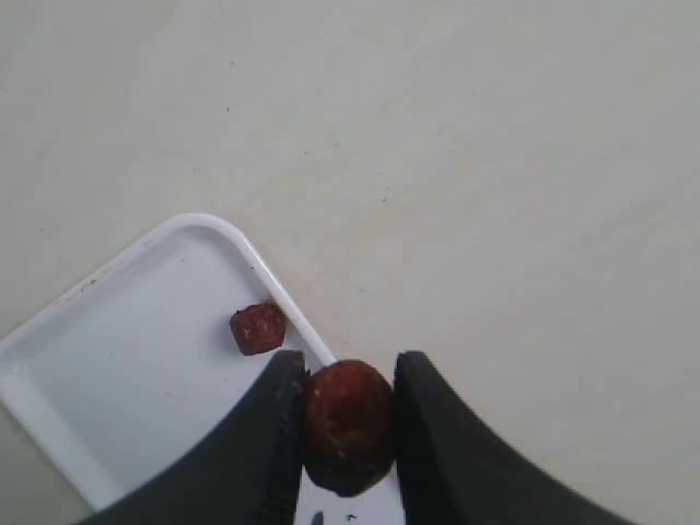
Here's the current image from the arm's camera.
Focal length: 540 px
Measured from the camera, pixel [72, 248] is 0.295 metres away.
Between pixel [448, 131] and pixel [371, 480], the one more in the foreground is pixel [371, 480].
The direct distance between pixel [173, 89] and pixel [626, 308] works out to 0.233 metres.
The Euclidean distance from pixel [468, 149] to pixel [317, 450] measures 0.169 metres.
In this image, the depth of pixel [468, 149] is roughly 0.239 metres.
